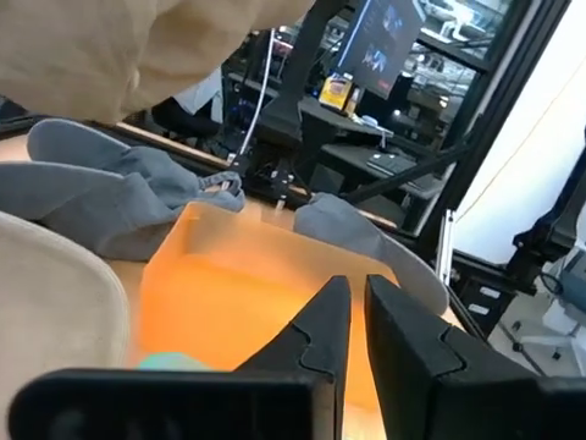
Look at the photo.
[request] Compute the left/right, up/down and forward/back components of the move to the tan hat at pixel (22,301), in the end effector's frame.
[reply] 7.3 in to the left / 2.7 in down / 4.3 in forward
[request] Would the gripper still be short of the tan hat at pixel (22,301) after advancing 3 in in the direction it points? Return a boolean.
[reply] true
